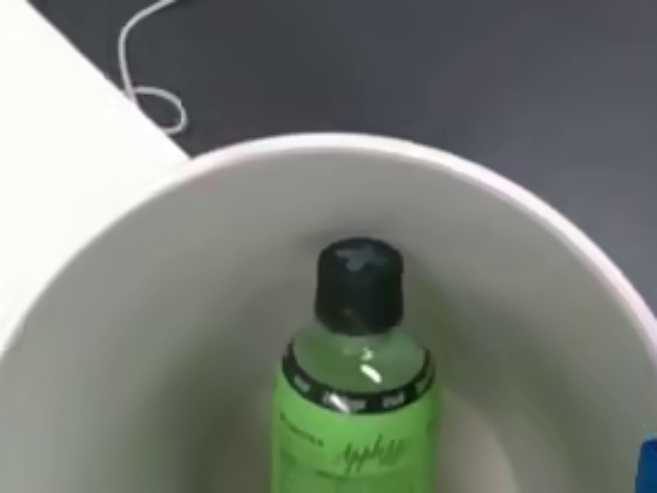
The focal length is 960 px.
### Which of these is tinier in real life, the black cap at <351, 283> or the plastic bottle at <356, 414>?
black cap

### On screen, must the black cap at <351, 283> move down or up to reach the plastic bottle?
down

